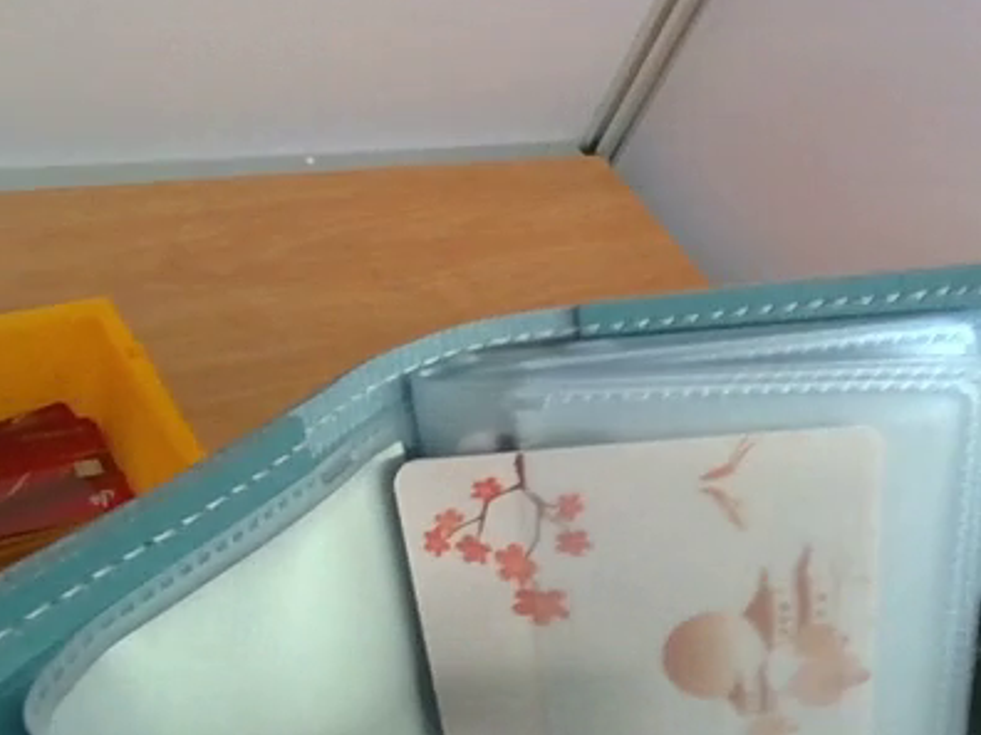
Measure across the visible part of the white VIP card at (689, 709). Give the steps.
Real size ≈ 5.3 cm
Endpoints: (444, 728), (872, 696)
Apparent size = √((872 − 444)² + (728 − 696)²) = 429 px
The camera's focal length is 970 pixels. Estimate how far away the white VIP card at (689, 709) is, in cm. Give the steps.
Depth = focal length × real size / apparent size = 970 × 5.3 / 429 = 12.0 cm
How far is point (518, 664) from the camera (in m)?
0.12
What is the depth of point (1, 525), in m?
0.41
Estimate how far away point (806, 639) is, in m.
0.12
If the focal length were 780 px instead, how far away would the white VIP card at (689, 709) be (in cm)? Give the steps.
Depth = focal length × real size / apparent size = 780 × 5.3 / 429 = 9.6 cm
